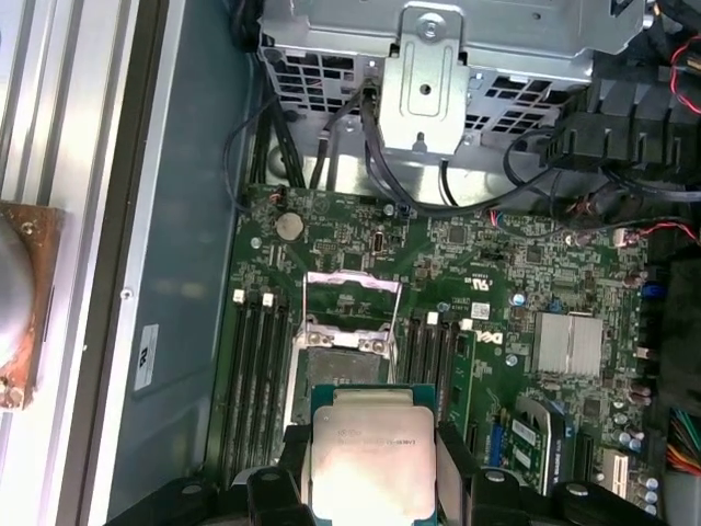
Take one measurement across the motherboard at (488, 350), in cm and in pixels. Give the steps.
Actual span ≈ 30.0 cm
Opposite edges: (224, 327), (636, 363)
Span in pixels = √((636 - 224)² + (363 - 327)²) = 414 px
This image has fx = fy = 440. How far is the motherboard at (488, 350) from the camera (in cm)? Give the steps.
Depth = focal length × actual span / span in pixels = 440 × 30.0 / 414 = 31.9 cm
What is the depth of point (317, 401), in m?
0.152
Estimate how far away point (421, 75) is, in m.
0.245
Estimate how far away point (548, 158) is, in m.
0.271
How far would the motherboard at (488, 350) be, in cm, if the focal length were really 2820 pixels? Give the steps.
Depth = focal length × actual span / span in pixels = 2820 × 30.0 / 414 = 204.3 cm
